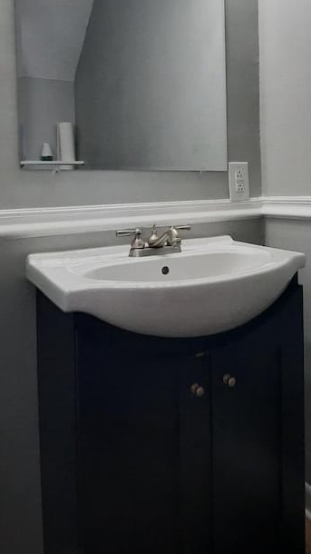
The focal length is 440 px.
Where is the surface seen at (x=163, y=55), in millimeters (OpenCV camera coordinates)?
(23, -684, 1263)

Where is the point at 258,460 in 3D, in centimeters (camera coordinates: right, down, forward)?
(24, 41, 106)

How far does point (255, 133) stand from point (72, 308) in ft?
3.15

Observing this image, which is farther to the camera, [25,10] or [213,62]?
[213,62]

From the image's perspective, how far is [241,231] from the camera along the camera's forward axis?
142 centimetres

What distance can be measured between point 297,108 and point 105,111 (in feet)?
1.92

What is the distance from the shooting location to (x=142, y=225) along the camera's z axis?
4.08ft

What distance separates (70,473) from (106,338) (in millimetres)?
276

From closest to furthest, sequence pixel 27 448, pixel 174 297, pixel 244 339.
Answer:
pixel 174 297, pixel 244 339, pixel 27 448

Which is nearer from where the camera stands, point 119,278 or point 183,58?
point 119,278

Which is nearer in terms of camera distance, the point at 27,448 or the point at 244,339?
the point at 244,339

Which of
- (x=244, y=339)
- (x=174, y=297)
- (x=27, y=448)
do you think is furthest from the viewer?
(x=27, y=448)

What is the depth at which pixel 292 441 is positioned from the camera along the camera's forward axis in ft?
3.64

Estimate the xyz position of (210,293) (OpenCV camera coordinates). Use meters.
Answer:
(0.11, 0.03, 0.84)

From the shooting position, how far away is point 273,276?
0.92 m

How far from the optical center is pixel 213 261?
1.17 m

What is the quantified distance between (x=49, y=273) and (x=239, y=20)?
105 centimetres

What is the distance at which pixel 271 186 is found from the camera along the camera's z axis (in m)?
1.42

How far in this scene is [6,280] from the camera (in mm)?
1110

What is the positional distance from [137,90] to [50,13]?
1.00 feet

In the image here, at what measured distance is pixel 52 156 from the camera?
1123 millimetres

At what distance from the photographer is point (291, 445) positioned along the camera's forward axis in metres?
1.11

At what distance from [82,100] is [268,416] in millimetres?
929
